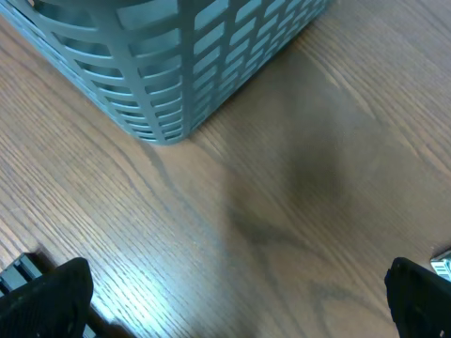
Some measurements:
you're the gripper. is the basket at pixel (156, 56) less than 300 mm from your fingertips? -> yes
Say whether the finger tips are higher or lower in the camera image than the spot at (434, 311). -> higher
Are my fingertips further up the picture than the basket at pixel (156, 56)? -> no
